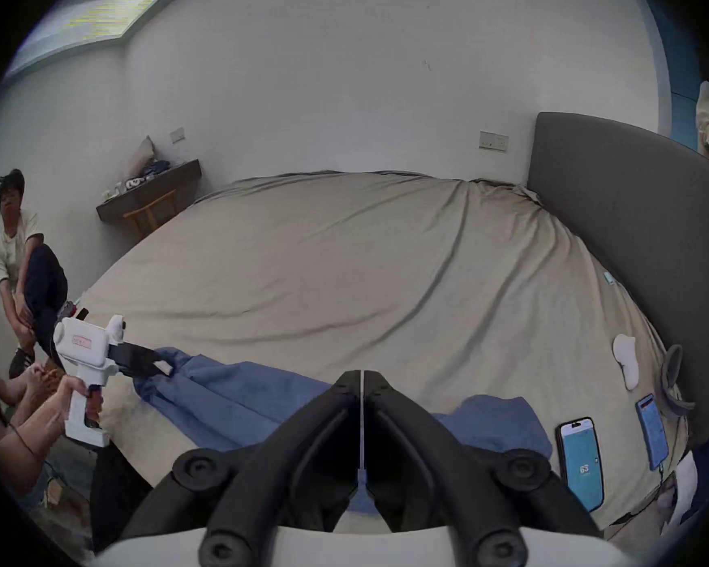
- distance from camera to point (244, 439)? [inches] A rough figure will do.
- 9 in
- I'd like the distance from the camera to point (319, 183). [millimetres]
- 1116 mm
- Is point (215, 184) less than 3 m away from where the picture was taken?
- yes
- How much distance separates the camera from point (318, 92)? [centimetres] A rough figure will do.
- 99 cm
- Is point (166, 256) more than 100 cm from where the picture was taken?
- no
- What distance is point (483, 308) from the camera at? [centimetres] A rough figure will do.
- 40 cm
